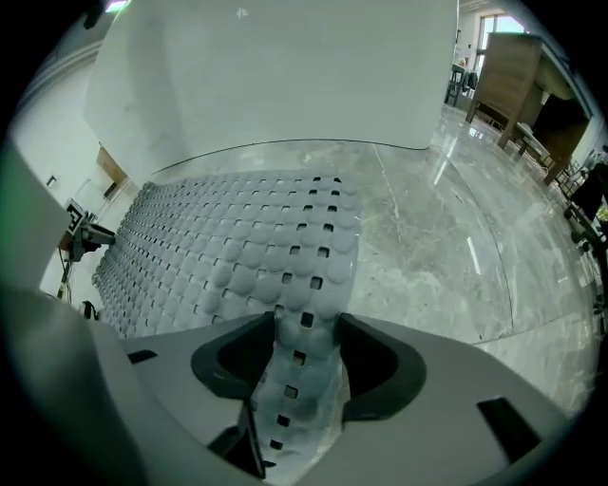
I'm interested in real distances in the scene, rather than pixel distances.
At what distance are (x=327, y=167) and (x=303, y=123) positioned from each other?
130 millimetres

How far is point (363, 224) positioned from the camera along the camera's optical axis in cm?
15.9

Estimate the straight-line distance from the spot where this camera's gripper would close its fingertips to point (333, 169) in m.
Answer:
0.210

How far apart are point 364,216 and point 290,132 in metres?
0.256

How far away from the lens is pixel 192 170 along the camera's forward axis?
32.2 cm

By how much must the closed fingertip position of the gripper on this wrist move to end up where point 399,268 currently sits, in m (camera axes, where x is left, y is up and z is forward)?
(-0.100, 0.028, 0.022)

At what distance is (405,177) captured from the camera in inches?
7.38

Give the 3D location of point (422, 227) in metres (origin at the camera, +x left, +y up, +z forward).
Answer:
(-0.138, 0.019, 0.144)

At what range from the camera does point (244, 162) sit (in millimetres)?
275

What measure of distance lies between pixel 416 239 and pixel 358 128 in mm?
239

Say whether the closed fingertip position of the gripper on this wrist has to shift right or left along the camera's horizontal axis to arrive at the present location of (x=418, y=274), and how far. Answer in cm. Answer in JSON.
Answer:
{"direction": "right", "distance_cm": 12.0}

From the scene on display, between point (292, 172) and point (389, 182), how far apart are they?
5.81 inches

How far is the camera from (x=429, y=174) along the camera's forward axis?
0.187 metres

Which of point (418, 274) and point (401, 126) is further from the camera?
point (401, 126)

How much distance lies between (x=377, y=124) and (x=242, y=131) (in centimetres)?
30.0

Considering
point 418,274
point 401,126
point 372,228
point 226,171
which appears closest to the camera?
point 418,274

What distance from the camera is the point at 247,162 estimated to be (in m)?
0.270

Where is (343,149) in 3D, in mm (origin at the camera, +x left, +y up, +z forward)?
(-70, 181, 241)

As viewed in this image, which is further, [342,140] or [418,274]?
[342,140]

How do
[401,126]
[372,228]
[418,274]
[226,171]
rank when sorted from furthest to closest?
[226,171]
[401,126]
[372,228]
[418,274]

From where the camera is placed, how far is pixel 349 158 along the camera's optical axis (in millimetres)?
223

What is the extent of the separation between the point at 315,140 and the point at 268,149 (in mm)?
109

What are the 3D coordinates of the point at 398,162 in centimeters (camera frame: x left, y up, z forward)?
(-16.1, 14.2, 20.6)

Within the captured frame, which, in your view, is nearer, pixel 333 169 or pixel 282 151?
pixel 333 169

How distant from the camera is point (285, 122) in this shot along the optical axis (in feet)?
0.813

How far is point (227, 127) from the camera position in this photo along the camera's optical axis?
0.882ft
